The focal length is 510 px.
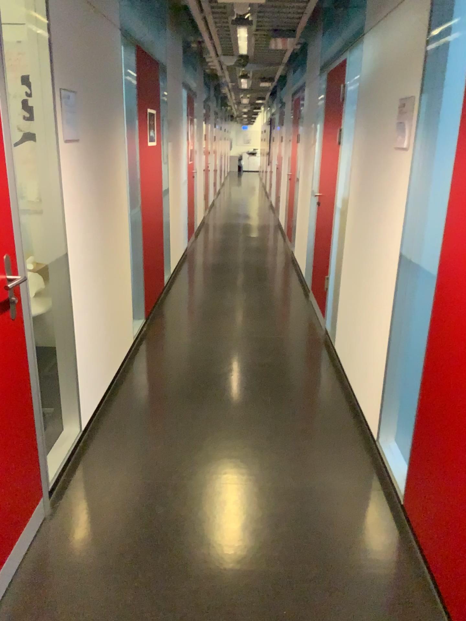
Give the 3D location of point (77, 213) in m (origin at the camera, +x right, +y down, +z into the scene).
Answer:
(-0.74, -0.43, 2.46)

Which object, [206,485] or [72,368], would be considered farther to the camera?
[72,368]

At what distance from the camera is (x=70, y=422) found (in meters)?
2.64

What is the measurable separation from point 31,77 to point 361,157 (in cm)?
199

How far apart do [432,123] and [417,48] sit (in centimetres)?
32

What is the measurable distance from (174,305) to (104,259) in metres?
1.99

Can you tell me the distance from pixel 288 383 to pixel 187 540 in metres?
1.50

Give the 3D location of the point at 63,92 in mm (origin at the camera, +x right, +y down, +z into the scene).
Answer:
(-741, -929, 2250)

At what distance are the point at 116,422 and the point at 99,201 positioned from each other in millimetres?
1217

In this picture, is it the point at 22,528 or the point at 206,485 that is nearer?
the point at 22,528

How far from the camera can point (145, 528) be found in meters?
2.07

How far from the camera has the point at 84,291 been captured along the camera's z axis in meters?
2.62

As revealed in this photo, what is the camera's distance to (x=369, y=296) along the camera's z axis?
288cm

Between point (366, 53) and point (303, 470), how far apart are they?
93.8 inches

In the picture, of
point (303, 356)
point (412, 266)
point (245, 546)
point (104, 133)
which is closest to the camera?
point (245, 546)

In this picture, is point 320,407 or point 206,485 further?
point 320,407

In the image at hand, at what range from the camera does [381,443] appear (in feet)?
8.54

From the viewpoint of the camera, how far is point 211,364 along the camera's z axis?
3615mm

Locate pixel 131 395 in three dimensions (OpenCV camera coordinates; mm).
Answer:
(-619, 563, 3143)

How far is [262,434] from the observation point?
276cm

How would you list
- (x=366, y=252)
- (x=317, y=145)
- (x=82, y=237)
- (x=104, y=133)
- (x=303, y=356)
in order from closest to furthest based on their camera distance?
(x=82, y=237) < (x=104, y=133) < (x=366, y=252) < (x=303, y=356) < (x=317, y=145)

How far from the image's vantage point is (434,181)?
2.15 meters

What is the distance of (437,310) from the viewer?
187cm
